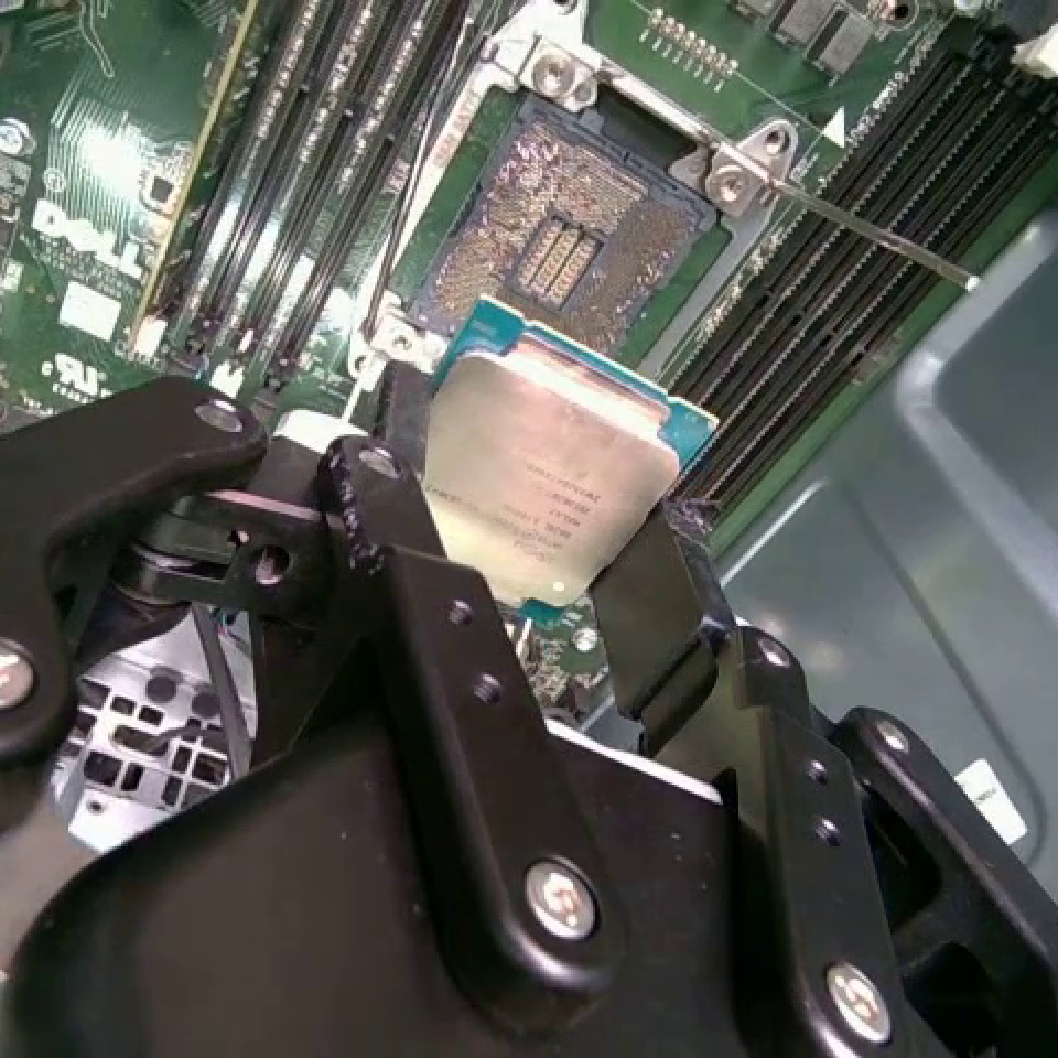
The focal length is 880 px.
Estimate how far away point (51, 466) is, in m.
0.081
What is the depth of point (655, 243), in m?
0.202
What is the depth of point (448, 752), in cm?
6.9
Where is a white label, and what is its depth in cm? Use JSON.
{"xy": [93, 314], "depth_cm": 21.7}
